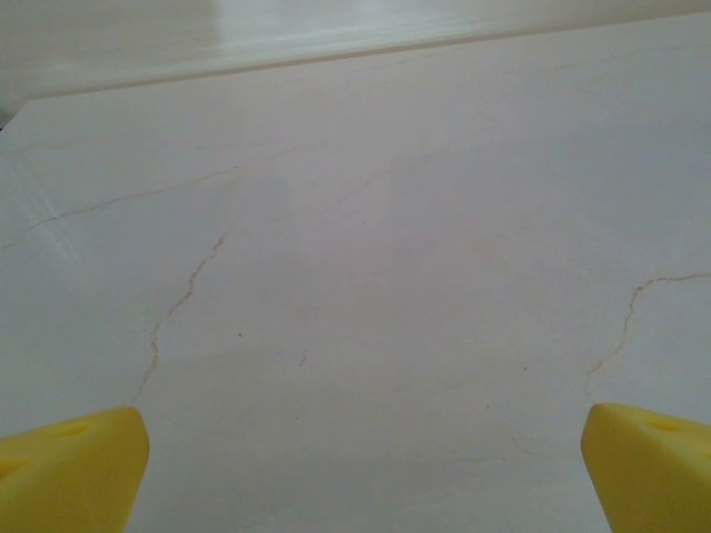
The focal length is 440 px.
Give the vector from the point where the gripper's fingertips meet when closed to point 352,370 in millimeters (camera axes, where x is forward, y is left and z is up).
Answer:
(89, 3, -9)

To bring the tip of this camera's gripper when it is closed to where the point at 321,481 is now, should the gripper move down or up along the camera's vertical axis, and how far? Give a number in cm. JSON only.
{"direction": "down", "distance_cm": 4.1}

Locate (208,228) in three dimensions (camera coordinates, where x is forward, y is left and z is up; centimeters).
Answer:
(25.5, 8.7, 2.2)

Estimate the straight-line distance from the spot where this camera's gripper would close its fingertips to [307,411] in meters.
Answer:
0.084

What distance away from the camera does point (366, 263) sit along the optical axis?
223mm

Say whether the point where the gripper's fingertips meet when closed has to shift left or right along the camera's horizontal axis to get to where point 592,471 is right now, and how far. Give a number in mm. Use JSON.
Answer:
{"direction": "right", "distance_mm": 48}

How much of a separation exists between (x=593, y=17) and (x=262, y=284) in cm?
41.8

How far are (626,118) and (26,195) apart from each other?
41.4cm

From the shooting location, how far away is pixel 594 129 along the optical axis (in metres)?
0.286

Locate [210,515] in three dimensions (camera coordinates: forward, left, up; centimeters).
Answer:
(14.9, 5.0, -8.6)

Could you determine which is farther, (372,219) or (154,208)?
(154,208)

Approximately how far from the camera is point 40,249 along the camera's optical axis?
0.258 m

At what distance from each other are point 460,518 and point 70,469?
0.118m

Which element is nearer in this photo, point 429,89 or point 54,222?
point 54,222

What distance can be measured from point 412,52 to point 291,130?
0.157m

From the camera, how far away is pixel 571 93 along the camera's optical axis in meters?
0.321

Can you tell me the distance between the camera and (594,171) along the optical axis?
25.6 centimetres

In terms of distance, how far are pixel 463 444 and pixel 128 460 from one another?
11.2cm

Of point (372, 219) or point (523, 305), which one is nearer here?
point (523, 305)

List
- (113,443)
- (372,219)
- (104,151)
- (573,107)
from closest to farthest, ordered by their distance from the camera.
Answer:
1. (113,443)
2. (372,219)
3. (573,107)
4. (104,151)

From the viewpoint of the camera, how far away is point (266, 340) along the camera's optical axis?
197mm

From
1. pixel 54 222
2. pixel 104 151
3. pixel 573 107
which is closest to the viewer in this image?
pixel 54 222

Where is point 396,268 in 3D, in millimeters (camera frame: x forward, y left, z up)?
(219, -20, -1)

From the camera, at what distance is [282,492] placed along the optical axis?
0.152m

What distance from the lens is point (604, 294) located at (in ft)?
0.642

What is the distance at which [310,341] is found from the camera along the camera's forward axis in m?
0.194
